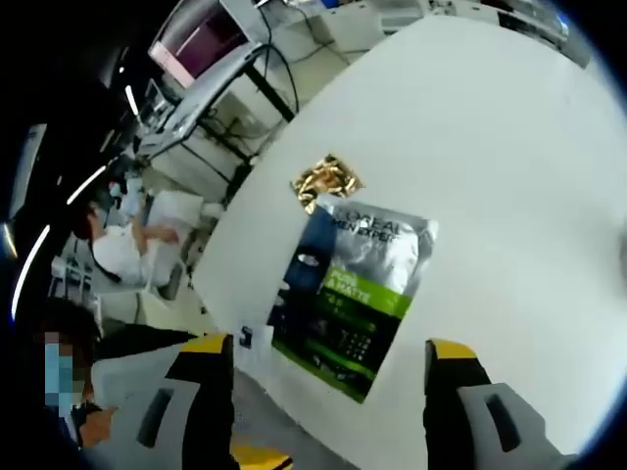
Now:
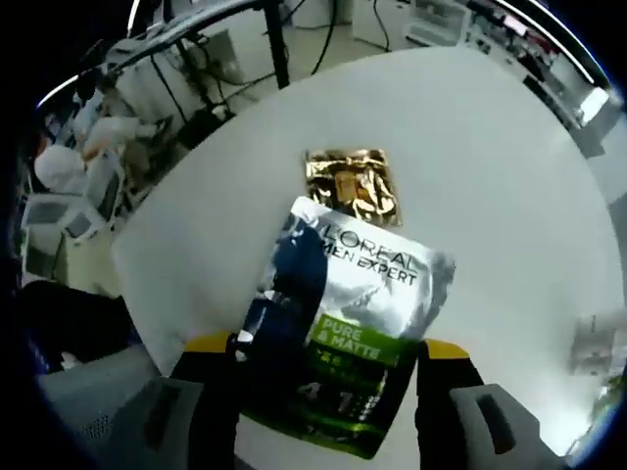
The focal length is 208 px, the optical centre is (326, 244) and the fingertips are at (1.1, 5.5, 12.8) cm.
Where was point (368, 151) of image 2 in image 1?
[324, 159]
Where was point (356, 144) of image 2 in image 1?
[322, 157]
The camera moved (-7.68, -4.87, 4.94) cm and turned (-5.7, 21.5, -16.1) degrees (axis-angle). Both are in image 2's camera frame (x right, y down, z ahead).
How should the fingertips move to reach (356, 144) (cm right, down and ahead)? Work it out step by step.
Same point in image 1: (322, 157)
Lens distortion: small
Without the rotation = (322, 157) rotated by (5.7, -21.5, 16.1) degrees = (270, 116)
Shift in x = 270 − 356 = -86 px
Pixels from centre = 270 − 326 = -56 px
Depth = (focal length × move right − pixels from centre × move ahead) / shift = (208 × (-7.68) − (-56) × 4.94) / (-86) = (-1597.44 − (-276.64)) / (-86) = -1320.8 / (-86) = 15.4 cm
Right of the camera ≈ 2.4 cm
Down from the camera ≈ -8.2 cm
From the fingertips = (right, down, depth) − fingertips = (2.4, -8.2, 15.4) − (1.1, 5.5, 12.8) = (1.3, -13.7, 2.6) cm
Would the fingertips close on that exact spot? no
